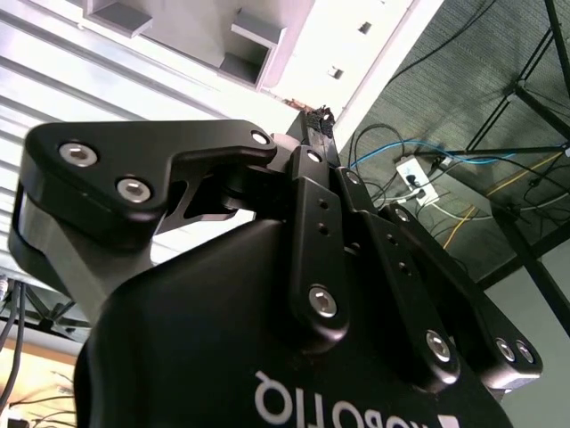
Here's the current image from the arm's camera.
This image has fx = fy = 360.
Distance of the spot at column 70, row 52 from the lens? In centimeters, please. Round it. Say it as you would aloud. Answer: Twenty-nine centimetres
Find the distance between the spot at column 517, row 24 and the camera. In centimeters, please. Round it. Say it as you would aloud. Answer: Ninety-nine centimetres
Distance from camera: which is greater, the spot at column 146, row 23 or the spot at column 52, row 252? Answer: The spot at column 146, row 23
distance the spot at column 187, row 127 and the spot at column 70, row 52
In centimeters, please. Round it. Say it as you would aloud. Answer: Twenty-six centimetres
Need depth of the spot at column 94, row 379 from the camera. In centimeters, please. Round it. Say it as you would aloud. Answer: Five centimetres
